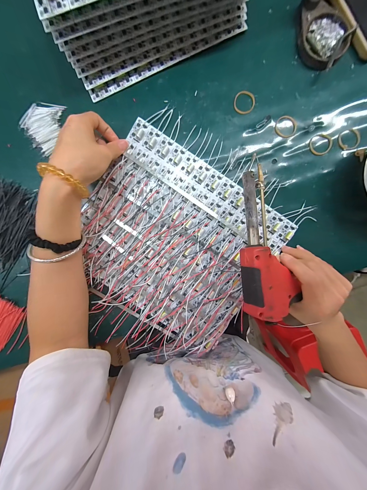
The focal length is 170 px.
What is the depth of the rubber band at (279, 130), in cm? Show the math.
Edge pixels: (285, 115), (285, 138)
True size ≈ 3.5 cm
Size in the image = 138 - 115 = 23 px
Distance from the camera = focal length * true size / size in the image = 170 * 3.5 / 23 = 25.9 cm
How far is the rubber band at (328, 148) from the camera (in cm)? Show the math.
Edge pixels: (308, 144), (332, 144)
True size ≈ 3.6 cm
Size in the image = 332 - 308 = 24 px
Distance from the camera = focal length * true size / size in the image = 170 * 3.6 / 24 = 25.5 cm
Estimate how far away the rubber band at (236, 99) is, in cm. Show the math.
Edge pixels: (244, 90), (244, 115)
True size ≈ 3.7 cm
Size in the image = 115 - 90 = 25 px
Distance from the camera = focal length * true size / size in the image = 170 * 3.7 / 25 = 25.2 cm
